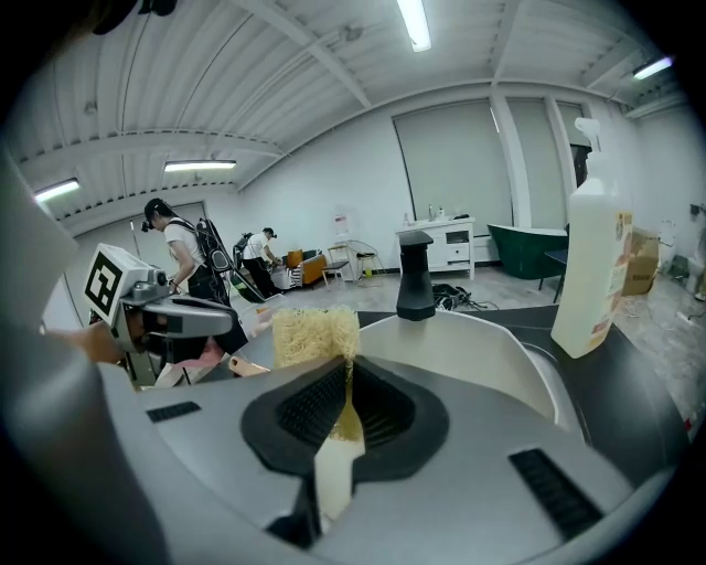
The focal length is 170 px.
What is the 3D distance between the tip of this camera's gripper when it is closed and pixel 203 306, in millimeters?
202

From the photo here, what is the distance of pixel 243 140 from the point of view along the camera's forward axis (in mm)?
2041

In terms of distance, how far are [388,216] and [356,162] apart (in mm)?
1104

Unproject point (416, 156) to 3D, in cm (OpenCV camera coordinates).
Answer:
(101.5, -192.2, 220.3)

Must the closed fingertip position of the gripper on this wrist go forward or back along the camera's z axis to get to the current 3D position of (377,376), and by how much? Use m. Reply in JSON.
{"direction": "back", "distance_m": 0.022}

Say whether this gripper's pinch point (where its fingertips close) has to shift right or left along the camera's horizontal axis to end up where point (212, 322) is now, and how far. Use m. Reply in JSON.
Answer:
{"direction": "left", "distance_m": 0.141}

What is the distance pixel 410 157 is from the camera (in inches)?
88.42

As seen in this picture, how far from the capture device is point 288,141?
261.4 cm

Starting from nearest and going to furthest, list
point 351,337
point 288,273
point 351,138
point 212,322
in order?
point 351,337 < point 212,322 < point 351,138 < point 288,273

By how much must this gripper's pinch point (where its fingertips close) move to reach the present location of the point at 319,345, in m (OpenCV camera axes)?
(-0.016, -0.004, 0.004)

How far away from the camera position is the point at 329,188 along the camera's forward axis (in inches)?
113.11

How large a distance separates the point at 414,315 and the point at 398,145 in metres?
3.016

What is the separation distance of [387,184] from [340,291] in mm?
1926

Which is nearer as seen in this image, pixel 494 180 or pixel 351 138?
pixel 494 180

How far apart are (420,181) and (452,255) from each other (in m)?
1.309

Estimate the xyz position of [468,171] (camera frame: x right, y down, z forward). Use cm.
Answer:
(175.2, -159.6, 196.2)

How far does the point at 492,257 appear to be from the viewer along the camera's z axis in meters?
2.103

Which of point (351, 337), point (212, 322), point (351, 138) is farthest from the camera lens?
point (351, 138)

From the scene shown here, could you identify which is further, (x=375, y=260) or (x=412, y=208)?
(x=375, y=260)

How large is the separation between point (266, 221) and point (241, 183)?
135.6 cm

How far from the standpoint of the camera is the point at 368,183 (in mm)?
2584

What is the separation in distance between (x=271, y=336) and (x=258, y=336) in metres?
0.044

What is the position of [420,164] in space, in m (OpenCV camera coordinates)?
(1.082, -1.776, 2.233)

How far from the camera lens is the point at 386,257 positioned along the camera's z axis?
2885mm

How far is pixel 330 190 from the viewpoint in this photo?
2.879 m

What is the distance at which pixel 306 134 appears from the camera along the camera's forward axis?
8.030ft

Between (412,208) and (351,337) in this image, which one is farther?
(412,208)
